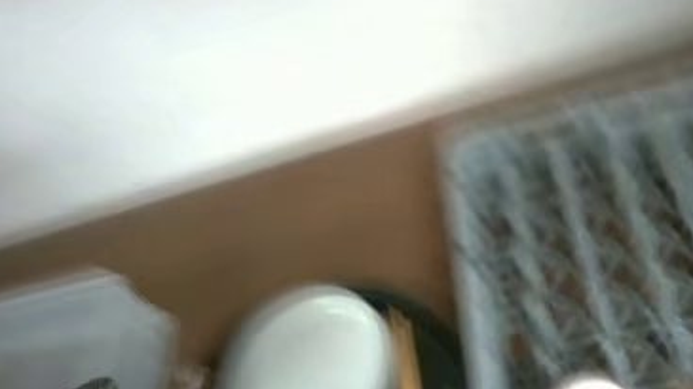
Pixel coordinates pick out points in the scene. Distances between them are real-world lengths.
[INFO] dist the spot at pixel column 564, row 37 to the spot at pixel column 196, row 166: 54.3 centimeters.
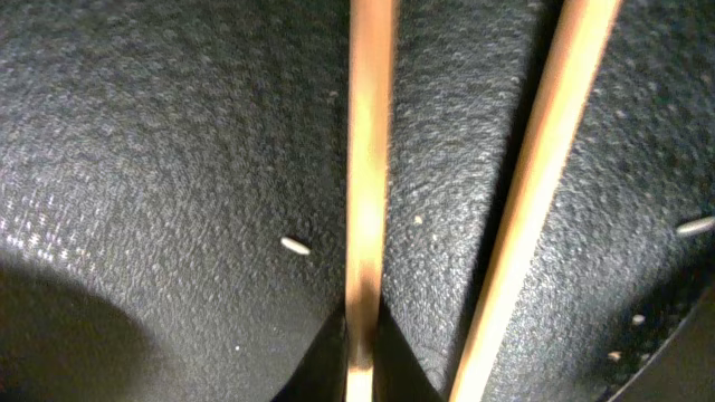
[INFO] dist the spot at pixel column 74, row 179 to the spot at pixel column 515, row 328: 11.5 centimeters.
